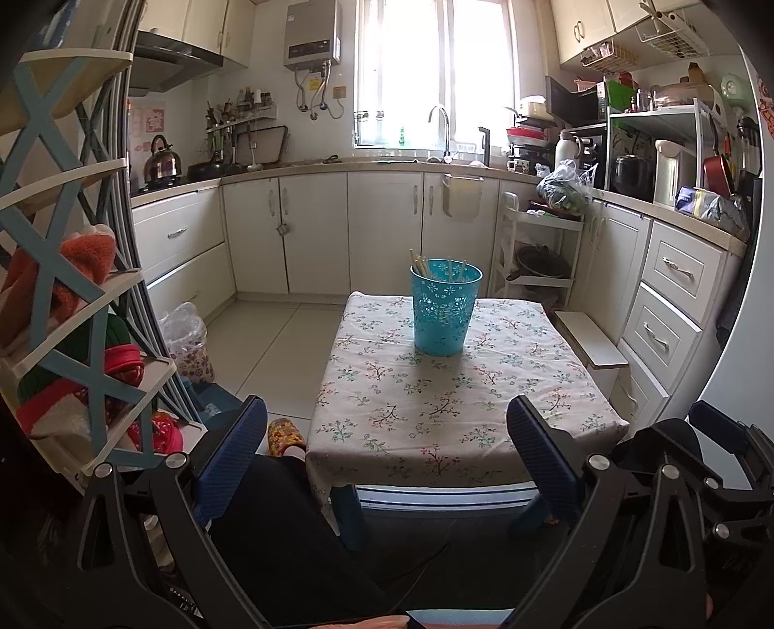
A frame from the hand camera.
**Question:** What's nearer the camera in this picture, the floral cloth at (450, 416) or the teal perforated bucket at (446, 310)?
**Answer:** the floral cloth

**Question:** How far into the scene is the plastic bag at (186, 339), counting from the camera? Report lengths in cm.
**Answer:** 92.5 centimetres

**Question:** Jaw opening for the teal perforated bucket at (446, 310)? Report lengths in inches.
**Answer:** 4.5 inches

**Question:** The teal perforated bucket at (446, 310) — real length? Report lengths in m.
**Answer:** 0.201 metres

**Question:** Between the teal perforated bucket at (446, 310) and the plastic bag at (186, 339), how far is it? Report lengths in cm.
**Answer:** 93.9 centimetres

